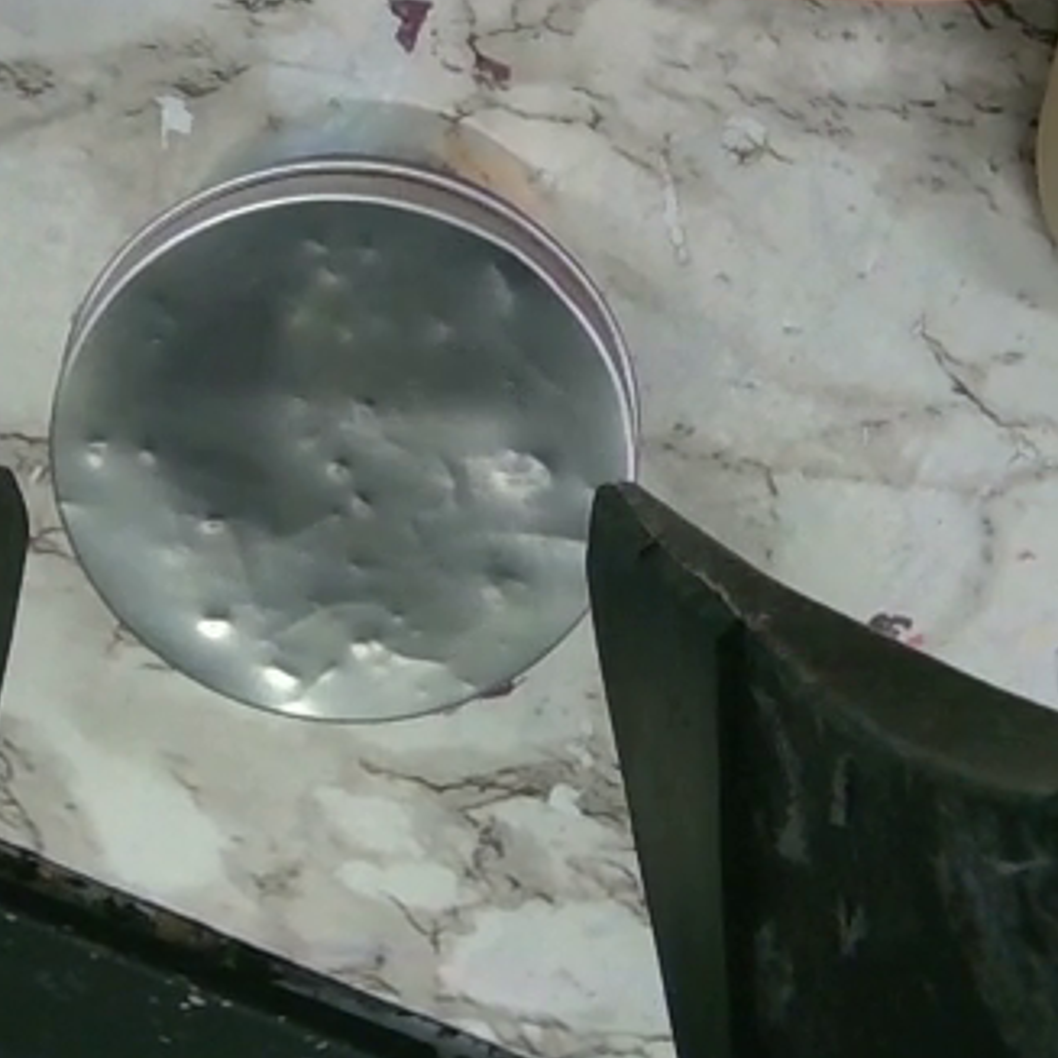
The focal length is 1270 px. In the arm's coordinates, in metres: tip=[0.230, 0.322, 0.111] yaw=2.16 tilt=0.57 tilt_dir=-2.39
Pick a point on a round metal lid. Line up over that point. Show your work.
Round metal lid: at (344, 425)
Spot straight below the gripper: (331, 428)
Gap right in the image ≈ 0.001 m
Gap up in the image ≈ 0.000 m
Image right, in the arm's axes = (cos(yaw), sin(yaw)) = (cos(2.16), sin(2.16)) = (-0.556, 0.831)
Image up, in the arm's axes = (-sin(yaw), cos(yaw)) = (-0.831, -0.556)
Move = gap right · image right + gap up · image up = 0.001 · (-0.556, 0.831) + 0.000 · (-0.831, -0.556) = (-0.001, 0.001) m
Goal = tip + move = (0.230, 0.322) + (-0.001, 0.001) = (0.229, 0.323) m
Length of the move = √((-0.001)² + 0.001²) = 0.001 m
Lined up already (within 0.02 m)? 0.001 < 0.02, so yes
